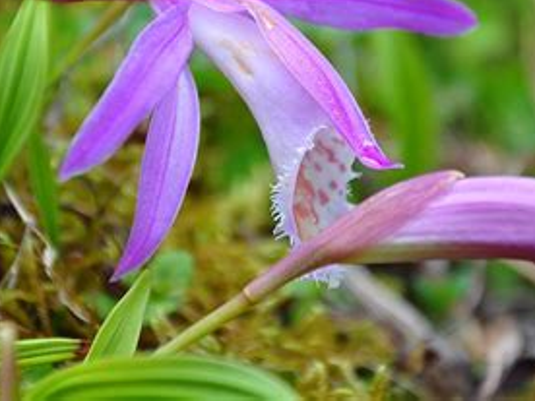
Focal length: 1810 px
the fringed lip depth from viewpoint: 12 in
the purple orchid flower near [262, 82] range from camera: 11 in
3D distance between the fringed lip near [313, 186] and the green leaf near [10, 103]: 2 in
